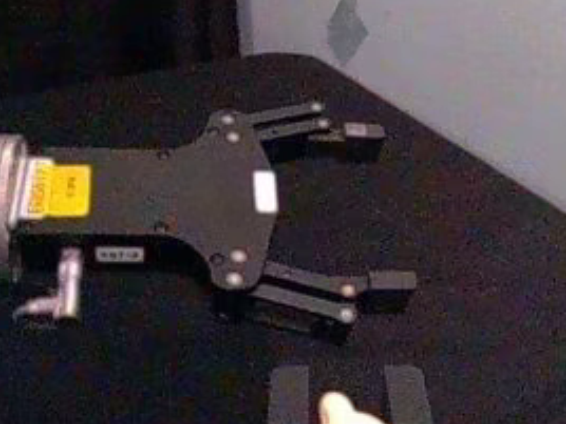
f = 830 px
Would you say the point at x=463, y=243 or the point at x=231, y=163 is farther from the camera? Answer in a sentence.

The point at x=463, y=243 is more distant.

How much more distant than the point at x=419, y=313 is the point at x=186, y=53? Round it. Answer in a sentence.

Depth difference is 47 centimeters.

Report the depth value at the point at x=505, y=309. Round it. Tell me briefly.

Roughly 48 centimeters.

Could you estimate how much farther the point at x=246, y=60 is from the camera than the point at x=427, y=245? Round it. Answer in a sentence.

I'd say 30 centimeters.

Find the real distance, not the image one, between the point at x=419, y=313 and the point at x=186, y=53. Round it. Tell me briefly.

Around 56 centimeters, point to point.

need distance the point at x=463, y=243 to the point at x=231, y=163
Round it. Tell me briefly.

Estimated: 25 centimeters.

